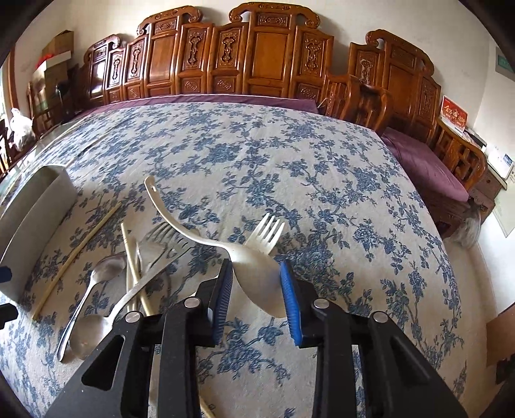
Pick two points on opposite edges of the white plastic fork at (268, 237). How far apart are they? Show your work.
Physical size ≈ 2.5 cm
Edge pixels: (255, 227), (276, 243)
Size in the image = √((276 - 255)² + (243 - 227)²) = 26 px
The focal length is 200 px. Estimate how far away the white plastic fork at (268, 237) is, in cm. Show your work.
Distance from the camera = focal length · physical size / size in the image = 200 · 2.5 / 26 = 19.2 cm
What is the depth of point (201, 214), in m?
0.204
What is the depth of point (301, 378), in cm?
10.5
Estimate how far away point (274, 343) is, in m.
0.124
